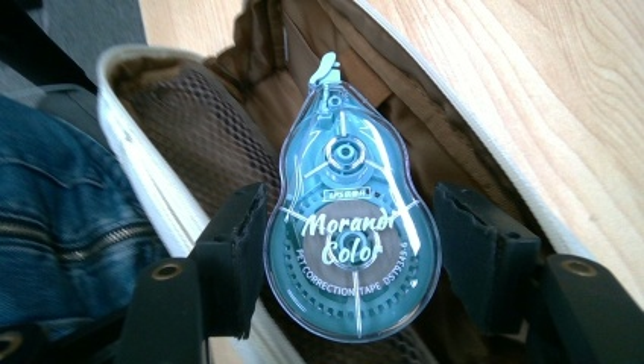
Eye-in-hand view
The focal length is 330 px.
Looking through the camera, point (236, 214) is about 0.081 m away.
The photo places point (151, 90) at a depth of 0.153 m.
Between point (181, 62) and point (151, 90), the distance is 0.025 m.
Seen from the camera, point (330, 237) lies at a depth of 0.090 m.
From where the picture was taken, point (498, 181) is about 0.085 m away.
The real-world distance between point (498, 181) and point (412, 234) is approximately 0.026 m.
